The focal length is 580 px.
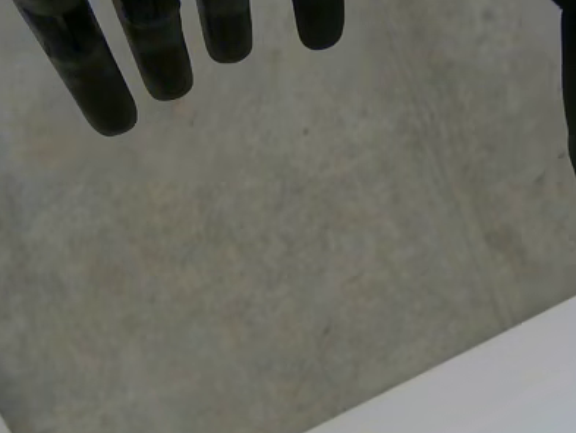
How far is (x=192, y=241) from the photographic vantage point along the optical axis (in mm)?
645

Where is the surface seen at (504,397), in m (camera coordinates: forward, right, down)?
(0.564, 0.223, 0.186)

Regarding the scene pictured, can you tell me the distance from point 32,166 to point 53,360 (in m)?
0.210

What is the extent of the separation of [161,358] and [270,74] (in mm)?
338

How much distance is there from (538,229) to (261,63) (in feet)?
1.246

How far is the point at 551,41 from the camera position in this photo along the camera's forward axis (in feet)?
2.175

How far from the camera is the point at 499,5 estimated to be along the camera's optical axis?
25.73 inches

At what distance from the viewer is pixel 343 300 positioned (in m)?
0.664

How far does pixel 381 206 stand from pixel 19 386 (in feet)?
1.472

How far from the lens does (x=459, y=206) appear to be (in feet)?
2.191

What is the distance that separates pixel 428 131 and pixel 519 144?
114 mm

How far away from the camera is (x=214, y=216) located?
0.644 m

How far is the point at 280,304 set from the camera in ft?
2.159

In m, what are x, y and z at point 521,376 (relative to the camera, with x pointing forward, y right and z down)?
(0.579, 0.246, 0.169)

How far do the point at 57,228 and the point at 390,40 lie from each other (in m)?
0.415

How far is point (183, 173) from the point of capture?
0.638m

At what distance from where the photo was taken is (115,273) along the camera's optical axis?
0.641 meters

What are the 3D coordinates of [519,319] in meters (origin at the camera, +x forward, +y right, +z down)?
(0.683, 0.286, 0.127)
